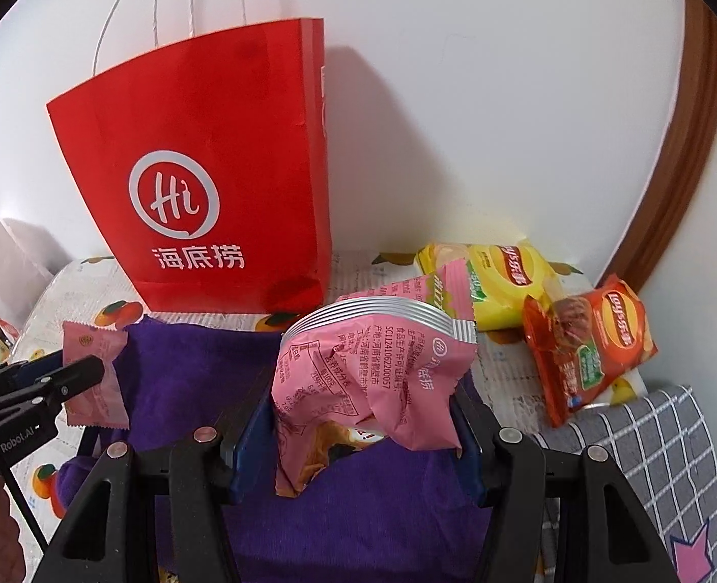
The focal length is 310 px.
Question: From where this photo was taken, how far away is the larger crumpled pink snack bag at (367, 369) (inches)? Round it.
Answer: ~3 in

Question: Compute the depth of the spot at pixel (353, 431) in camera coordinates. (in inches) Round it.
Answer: ~4 in

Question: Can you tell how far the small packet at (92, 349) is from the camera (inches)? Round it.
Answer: ~6 in

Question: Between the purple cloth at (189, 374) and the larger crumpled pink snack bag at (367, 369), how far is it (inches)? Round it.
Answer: ~10 in

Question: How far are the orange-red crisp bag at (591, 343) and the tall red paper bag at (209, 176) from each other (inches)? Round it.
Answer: ~14 in

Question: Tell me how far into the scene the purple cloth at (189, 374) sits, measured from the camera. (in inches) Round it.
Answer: ~10 in

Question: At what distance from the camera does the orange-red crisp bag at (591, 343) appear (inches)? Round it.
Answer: ~9 in

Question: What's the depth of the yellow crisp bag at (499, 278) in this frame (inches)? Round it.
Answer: ~12 in

